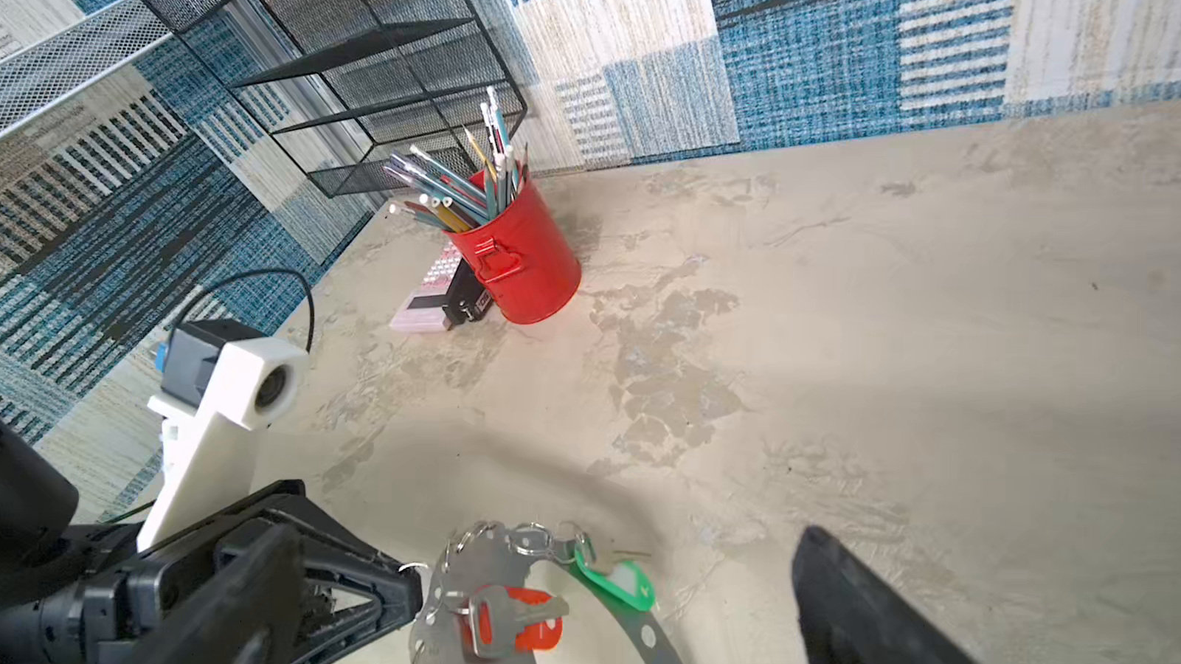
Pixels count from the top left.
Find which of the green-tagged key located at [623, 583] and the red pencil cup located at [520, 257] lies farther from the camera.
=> the red pencil cup
